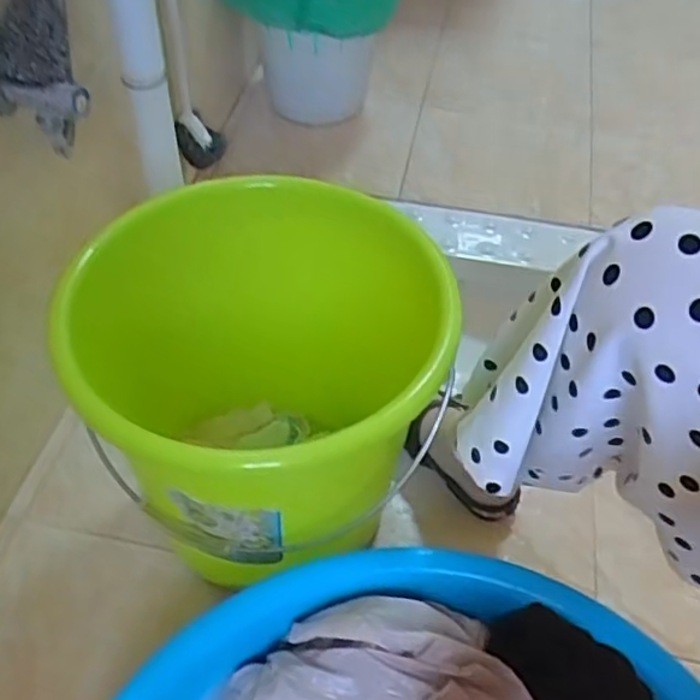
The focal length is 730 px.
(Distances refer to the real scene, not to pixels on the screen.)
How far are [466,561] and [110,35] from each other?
61.6 centimetres

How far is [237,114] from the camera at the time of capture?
125.9cm

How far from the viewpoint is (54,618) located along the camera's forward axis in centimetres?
71.1

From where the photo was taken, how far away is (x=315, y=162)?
126.1 cm

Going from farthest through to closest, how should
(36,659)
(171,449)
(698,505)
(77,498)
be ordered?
(77,498) → (36,659) → (171,449) → (698,505)

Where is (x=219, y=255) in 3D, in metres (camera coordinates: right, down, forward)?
(-0.123, -0.089, 0.694)

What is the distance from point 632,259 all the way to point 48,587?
2.064ft

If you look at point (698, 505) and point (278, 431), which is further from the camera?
point (278, 431)

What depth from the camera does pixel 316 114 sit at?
1267 mm

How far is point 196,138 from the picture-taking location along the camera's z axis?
3.481 feet

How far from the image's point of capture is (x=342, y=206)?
0.64 metres

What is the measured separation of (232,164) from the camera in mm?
1289

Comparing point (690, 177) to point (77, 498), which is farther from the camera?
point (690, 177)

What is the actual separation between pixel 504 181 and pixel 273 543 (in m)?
0.87

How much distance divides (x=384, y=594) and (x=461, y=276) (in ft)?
1.99

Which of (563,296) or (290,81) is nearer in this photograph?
(563,296)

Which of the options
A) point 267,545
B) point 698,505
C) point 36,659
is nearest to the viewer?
point 698,505

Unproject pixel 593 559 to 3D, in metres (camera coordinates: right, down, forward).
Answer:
(0.255, 0.220, 0.769)

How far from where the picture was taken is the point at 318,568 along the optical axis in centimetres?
57.5

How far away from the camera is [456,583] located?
578 mm

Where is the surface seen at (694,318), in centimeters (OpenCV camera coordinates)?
(17.5, -1.6, 37.3)

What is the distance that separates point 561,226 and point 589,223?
2.94 inches

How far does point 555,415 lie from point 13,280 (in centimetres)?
52.9
